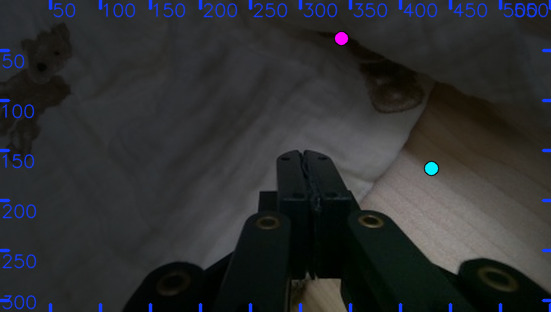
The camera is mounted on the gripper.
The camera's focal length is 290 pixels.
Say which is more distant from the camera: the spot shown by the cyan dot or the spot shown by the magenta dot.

The spot shown by the magenta dot.

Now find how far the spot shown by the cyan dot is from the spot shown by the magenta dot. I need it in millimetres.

73 millimetres.

